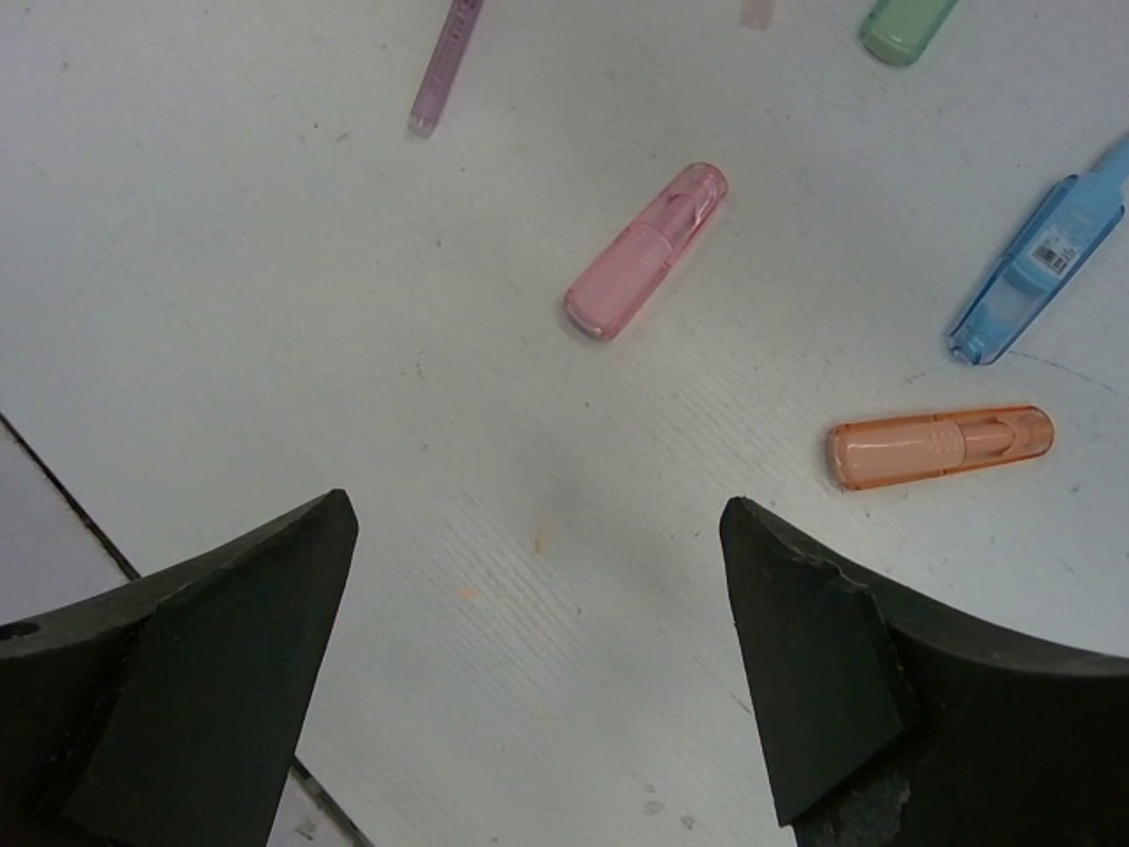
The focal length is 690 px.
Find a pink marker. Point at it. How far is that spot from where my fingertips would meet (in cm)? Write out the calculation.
Where the fingertips would meet: at (535, 510), depth ≈ 14.9 cm
Pink marker: at (646, 276), depth ≈ 28.2 cm
Forward = object depth - fingertip depth = 28.2 - 14.9 = 13.3 cm
Right of the fingertips ≈ 3.9 cm
Down from the fingertips ≈ -8.1 cm
Straight-line distance = √(forward² + right² + down²) = √(13.3² + 3.9² + (-8.1)²) = 16.1 cm
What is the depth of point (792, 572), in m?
0.106
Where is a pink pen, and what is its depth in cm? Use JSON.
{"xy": [443, 67], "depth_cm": 29.8}
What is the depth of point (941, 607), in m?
0.086
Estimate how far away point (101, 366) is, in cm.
31.5
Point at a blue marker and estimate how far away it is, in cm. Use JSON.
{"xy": [1036, 263], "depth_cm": 26.6}
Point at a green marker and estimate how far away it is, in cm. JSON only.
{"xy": [905, 25], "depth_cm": 27.6}
